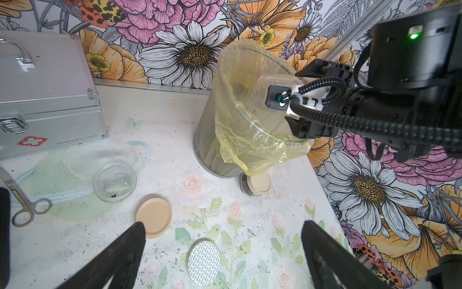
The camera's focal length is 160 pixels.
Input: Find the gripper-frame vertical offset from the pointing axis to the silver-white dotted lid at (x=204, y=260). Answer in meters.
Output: down by 0.326m
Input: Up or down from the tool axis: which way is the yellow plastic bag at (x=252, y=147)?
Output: down
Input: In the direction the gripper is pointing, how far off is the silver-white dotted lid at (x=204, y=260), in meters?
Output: 0.161m
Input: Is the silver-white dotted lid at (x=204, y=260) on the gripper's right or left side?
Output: left
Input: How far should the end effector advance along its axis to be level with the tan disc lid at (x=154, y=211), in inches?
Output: 8.2in
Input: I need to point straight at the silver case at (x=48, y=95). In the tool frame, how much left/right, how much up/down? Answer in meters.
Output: left by 0.299m, up by 0.027m
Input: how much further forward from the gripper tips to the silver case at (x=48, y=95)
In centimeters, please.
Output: 21.3cm
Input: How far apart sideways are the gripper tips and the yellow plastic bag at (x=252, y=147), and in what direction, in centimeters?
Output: right by 4.7cm
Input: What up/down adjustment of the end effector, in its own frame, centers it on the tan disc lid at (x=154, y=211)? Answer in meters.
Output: down by 0.227m
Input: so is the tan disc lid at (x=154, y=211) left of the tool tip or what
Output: yes
